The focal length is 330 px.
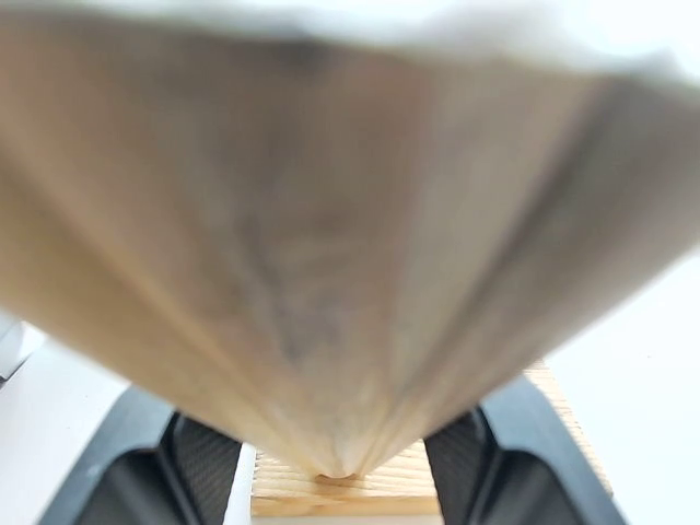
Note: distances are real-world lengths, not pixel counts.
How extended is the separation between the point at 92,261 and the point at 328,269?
0.031 m

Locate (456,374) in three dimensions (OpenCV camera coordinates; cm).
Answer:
(2.1, 1.7, 6.0)

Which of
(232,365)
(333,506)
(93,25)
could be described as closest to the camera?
(93,25)

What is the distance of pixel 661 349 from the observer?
1.143ft

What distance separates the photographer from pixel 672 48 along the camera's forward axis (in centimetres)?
4.1

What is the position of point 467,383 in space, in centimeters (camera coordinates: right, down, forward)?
(2.4, 1.9, 6.2)

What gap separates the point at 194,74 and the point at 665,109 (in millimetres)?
55

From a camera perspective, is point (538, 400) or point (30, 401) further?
point (30, 401)

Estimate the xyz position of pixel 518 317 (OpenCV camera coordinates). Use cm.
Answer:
(2.9, 0.6, 5.3)

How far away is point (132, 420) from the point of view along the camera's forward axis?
0.057 meters

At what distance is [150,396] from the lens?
0.202 feet

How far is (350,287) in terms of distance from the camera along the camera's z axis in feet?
0.156

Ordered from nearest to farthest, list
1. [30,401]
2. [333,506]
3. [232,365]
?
[232,365], [333,506], [30,401]

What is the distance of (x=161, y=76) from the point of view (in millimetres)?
36

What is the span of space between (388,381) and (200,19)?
0.190 ft

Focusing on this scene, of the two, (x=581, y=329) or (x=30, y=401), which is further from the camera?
(x=30, y=401)

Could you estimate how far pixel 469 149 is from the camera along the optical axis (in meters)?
0.039

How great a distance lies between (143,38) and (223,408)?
0.058 metres

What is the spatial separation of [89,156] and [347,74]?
30mm

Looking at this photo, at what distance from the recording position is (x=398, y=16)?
0.037 meters

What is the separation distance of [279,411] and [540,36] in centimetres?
7.0

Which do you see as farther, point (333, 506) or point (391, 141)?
point (333, 506)

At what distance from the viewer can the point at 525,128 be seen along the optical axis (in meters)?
0.039
